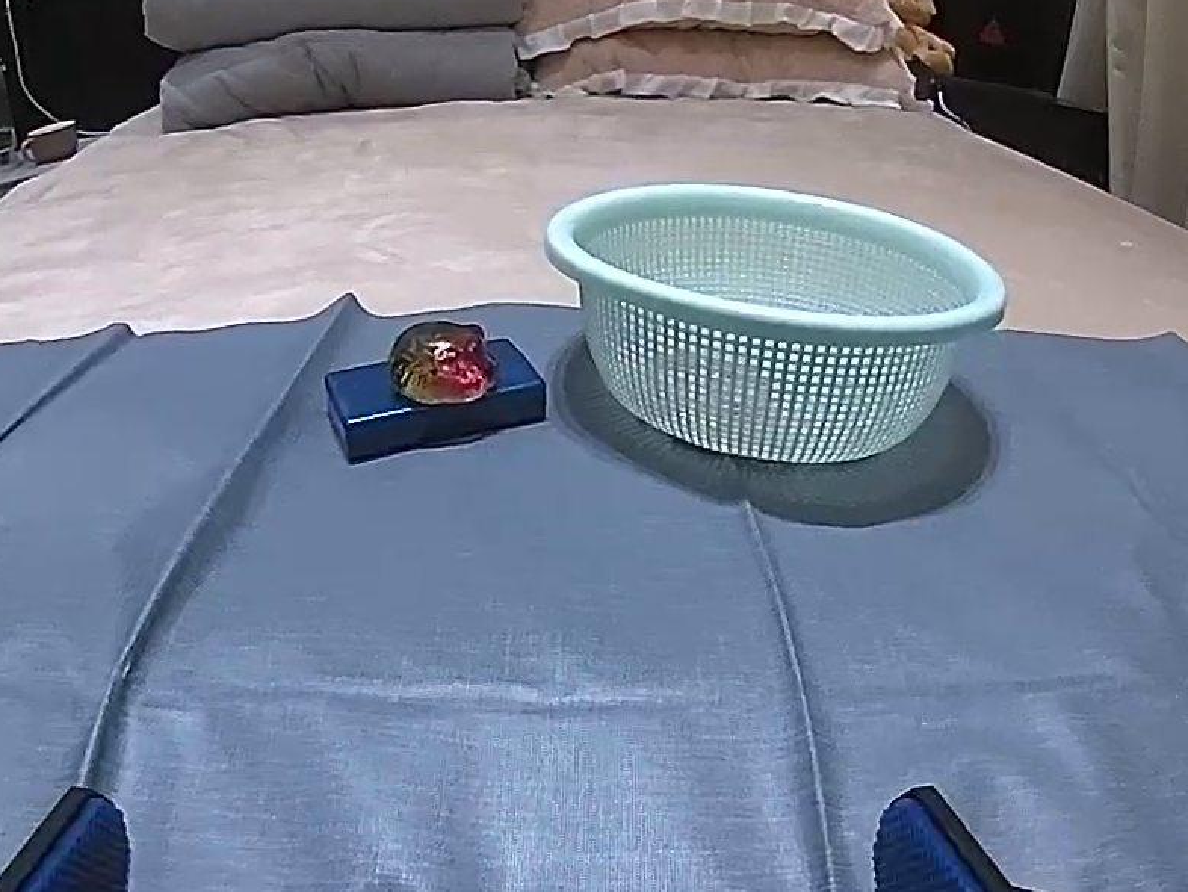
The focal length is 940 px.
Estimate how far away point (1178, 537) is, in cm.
32.2
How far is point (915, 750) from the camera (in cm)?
24.4
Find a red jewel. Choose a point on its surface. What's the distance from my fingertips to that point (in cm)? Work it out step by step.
Where the fingertips would meet: at (495, 780), depth ≈ 13.1 cm
Red jewel: at (443, 357), depth ≈ 38.8 cm
Forward = object depth − fingertip depth = 38.8 − 13.1 = 25.7 cm
Right of the fingertips ≈ -2.2 cm
Down from the fingertips ≈ -11.0 cm
Straight-line distance = √(forward² + right² + down²) = √(25.7² + (-2.2)² + (-11.0)²) = 28.0 cm
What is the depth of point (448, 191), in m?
0.798
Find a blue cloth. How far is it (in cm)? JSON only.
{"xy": [501, 702], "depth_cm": 26.9}
